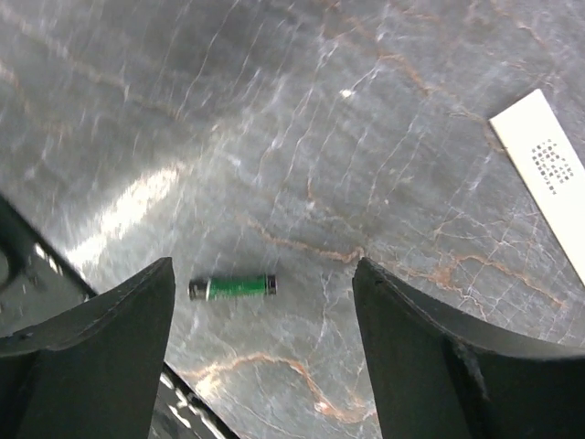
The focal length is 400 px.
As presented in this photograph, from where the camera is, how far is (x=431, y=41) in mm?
202

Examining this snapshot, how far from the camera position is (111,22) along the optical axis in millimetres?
186

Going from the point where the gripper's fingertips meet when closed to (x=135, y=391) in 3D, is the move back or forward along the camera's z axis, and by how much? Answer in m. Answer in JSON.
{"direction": "back", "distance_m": 0.048}

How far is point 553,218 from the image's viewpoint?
0.211 meters

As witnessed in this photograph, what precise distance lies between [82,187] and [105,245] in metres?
0.031

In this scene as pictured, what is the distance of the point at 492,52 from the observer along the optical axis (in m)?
0.205

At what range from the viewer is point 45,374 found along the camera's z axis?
0.060 meters

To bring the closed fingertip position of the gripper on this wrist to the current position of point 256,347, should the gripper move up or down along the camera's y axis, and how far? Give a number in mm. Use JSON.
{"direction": "down", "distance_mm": 49}

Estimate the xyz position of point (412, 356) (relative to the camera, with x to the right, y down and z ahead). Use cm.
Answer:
(2.7, 3.1, 9.1)

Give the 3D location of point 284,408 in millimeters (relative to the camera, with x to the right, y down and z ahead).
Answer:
(-4, 99, 206)

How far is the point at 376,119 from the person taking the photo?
201mm

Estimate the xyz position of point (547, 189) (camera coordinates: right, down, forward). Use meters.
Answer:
(0.129, -0.015, 0.208)

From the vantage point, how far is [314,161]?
0.200 metres

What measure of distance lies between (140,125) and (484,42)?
17.8cm

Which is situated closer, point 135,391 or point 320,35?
point 135,391

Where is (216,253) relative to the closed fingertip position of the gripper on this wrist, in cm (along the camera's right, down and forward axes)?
(-2.8, 0.0, 4.8)

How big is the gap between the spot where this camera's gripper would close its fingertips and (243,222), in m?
0.053

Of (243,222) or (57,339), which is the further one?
(243,222)

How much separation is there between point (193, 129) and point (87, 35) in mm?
68

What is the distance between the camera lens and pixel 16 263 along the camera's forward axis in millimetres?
185

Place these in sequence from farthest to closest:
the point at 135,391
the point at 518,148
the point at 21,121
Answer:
1. the point at 518,148
2. the point at 21,121
3. the point at 135,391

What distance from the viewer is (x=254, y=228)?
19.9 centimetres

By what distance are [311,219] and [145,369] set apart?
0.372 feet

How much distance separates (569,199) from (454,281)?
2.80 inches

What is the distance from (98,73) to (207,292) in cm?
12.0

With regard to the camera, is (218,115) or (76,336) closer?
(76,336)

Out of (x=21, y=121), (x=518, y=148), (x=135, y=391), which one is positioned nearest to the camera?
(x=135, y=391)
